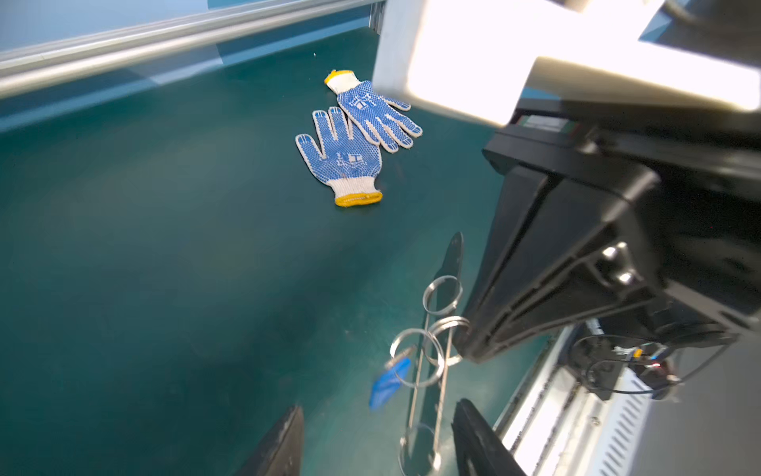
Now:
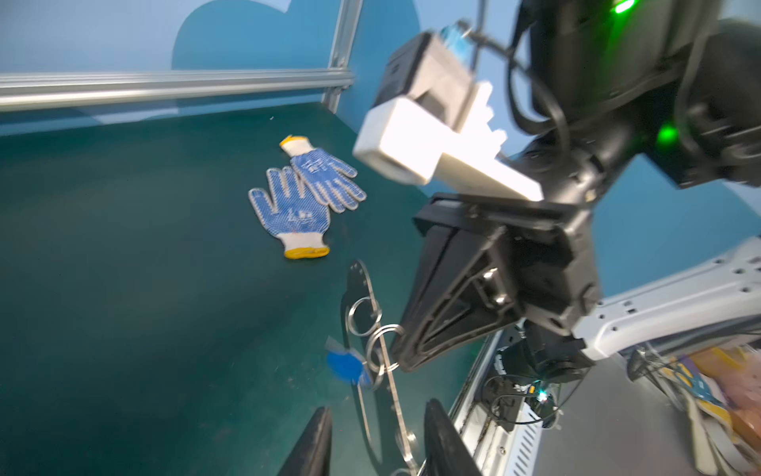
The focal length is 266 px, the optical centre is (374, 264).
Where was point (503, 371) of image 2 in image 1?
[599, 331]
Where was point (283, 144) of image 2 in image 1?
[328, 81]
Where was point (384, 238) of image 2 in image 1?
[445, 178]
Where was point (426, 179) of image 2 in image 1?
moved
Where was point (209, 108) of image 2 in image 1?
[251, 52]
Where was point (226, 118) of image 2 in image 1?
[269, 60]
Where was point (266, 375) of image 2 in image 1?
[322, 326]
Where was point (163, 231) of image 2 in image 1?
[218, 186]
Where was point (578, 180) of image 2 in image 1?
out of view
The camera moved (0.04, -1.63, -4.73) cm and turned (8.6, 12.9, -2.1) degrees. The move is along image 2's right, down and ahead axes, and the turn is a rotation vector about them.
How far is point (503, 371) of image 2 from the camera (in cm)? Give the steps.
Same point in image 1: (599, 331)
Lens distortion: small, but non-square pixels can throw off triangulation
Depth by eye ≈ 45.5 cm
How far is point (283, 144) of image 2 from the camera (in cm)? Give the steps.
Same point in image 1: (328, 81)
Lens distortion: small, but non-square pixels can throw off triangulation
Depth by eye ≈ 58.5 cm
